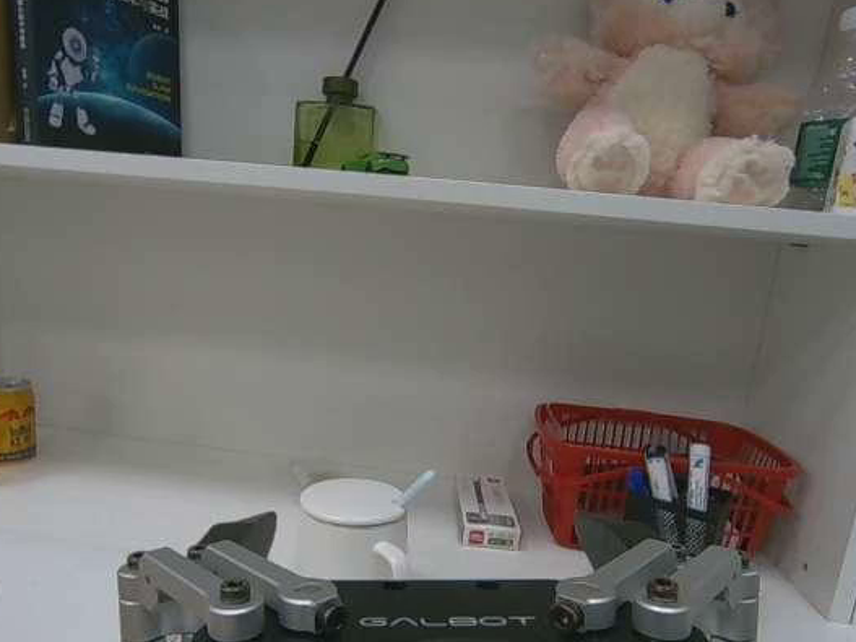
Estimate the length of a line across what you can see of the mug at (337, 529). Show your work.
Physical size ≈ 8.0 cm
Edges: (299, 529), (406, 529)
Size in pixels = 406 − 299 = 107 px
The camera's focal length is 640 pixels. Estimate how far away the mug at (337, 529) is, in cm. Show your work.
Depth = focal length × physical size / size in pixels = 640 × 8.0 / 107 = 47.9 cm
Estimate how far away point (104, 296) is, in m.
0.826
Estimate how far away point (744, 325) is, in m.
0.749
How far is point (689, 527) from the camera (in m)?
0.506
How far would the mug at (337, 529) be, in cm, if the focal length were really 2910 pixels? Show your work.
Depth = focal length × physical size / size in pixels = 2910 × 8.0 / 107 = 217.6 cm
